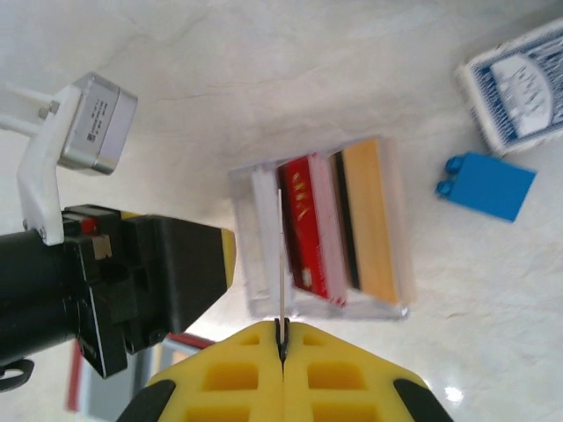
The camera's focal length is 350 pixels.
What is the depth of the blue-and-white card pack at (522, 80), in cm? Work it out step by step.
Physical size: about 6.4 cm
Opposite edges: (507, 42), (547, 140)
Size in pixels = sqrt((547 - 507)^2 + (140 - 42)^2) = 106 px
Depth = focal length * physical size / size in pixels = 350 * 6.4 / 106 = 21.1 cm
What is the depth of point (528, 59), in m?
0.203
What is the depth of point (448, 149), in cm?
23.4
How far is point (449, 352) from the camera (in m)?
0.241
